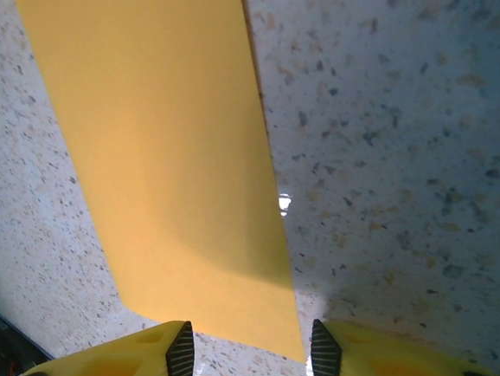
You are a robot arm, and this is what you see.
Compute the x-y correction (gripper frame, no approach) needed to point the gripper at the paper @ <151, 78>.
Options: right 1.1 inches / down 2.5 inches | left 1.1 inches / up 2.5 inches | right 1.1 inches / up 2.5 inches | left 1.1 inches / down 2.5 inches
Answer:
left 1.1 inches / up 2.5 inches
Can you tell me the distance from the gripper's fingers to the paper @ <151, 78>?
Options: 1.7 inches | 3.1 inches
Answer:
3.1 inches
